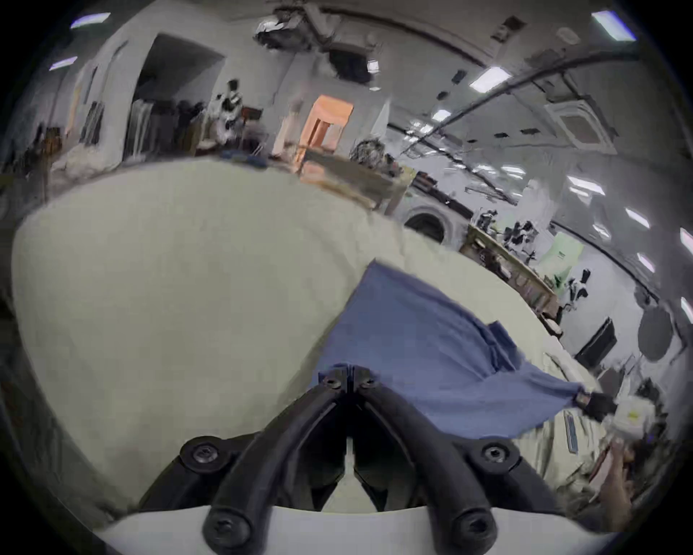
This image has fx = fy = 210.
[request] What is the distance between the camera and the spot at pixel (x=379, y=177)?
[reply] About 1.48 metres
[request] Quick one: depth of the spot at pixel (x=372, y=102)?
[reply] About 4.55 metres
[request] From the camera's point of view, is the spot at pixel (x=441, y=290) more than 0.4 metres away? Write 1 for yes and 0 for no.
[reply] 1
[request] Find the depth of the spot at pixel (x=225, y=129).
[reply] About 2.45 metres
